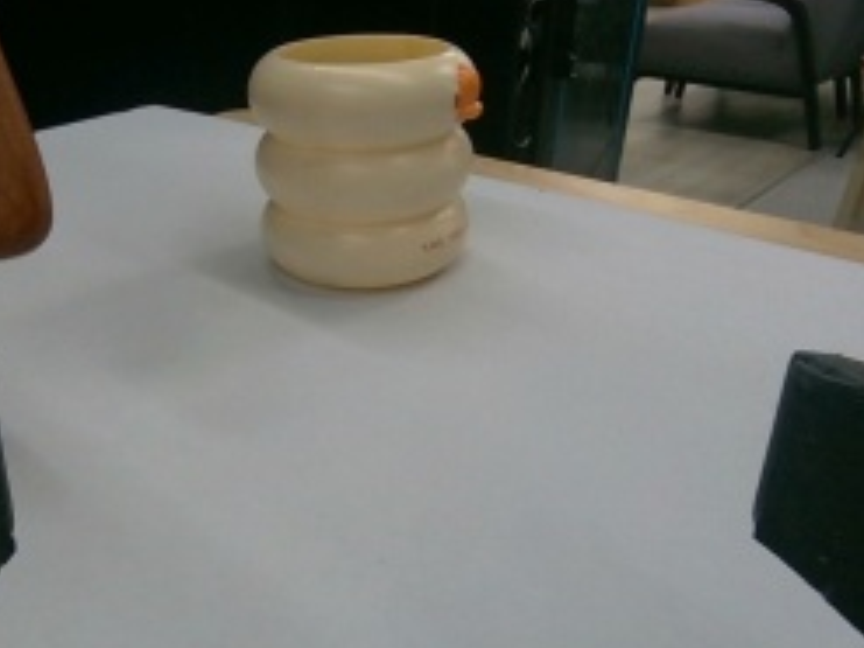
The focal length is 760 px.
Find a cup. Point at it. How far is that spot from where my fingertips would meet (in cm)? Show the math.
Where the fingertips would meet: at (387, 439), depth ~ 11.2 cm
Cup: at (362, 99), depth ~ 30.7 cm
Ahead = object depth - fingertip depth = 30.7 - 11.2 = 19.5 cm
Right of the fingertips ~ 0.5 cm
Down from the fingertips ~ -12.6 cm
Total distance = sqrt(ahead**2 + right**2 + down**2) = sqrt(19.5**2 + 0.5**2 + (-12.6)**2) = 23.2 cm
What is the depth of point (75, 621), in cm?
20.1
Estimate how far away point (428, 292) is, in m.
0.36
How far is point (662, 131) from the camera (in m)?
3.14
